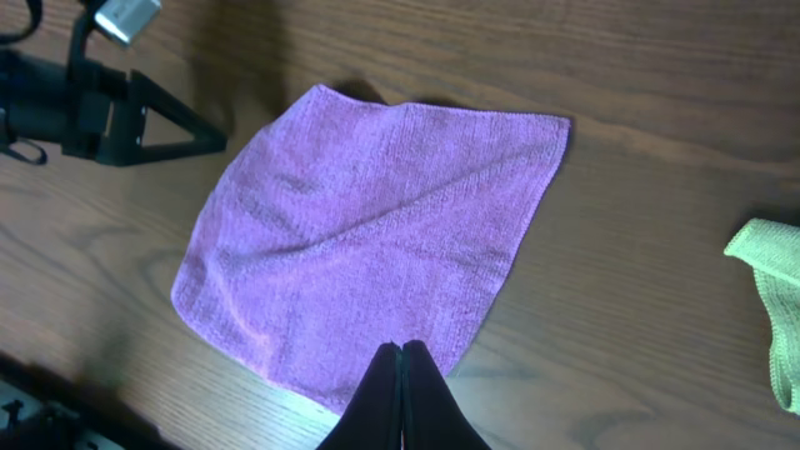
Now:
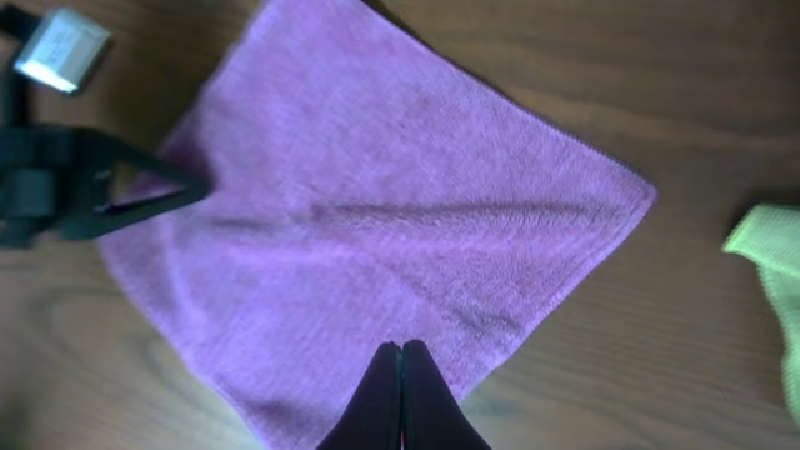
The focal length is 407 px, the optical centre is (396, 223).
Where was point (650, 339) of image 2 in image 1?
[657, 324]
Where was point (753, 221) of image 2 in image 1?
[748, 230]
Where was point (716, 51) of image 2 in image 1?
[730, 90]
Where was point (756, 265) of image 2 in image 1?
[753, 268]
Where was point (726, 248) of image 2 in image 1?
[727, 251]
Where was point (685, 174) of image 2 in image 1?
[696, 189]
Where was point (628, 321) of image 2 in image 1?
[639, 308]
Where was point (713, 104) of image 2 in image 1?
[724, 133]
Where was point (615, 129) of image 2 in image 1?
[640, 148]
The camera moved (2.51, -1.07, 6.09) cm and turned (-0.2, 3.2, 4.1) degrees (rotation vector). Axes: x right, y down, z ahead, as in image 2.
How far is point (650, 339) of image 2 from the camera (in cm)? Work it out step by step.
In image 1: (657, 324)
Lens distortion: small
Without the rotation = (657, 324) rotated by (0.2, -3.2, -4.1) degrees = (632, 302)
Parallax in y = 302 − 339 = -37 px
Pixels from centre = 302 − 223 = 79 px
Depth = (focal length × move down − pixels from centre × move ahead) / parallax = (407 × (-1.07) − 79 × 6.09) / (-37) = (-435.49 − 481.11) / (-37) = -916.6 / (-37) = 24.8 cm
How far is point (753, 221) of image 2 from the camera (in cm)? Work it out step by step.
In image 1: (748, 230)
Lens distortion: small
Without the rotation = (748, 230) rotated by (0.2, -3.2, -4.1) degrees = (710, 205)
Parallax in x = 710 − 753 = -43 px
Pixels from centre = 710 − 396 = 314 px
Depth = (focal length × move right − pixels from centre × move ahead) / parallax = (407 × 2.51 − 314 × 6.09) / (-43) = (1021.57 − 1912.26) / (-43) = -890.69 / (-43) = 20.7 cm
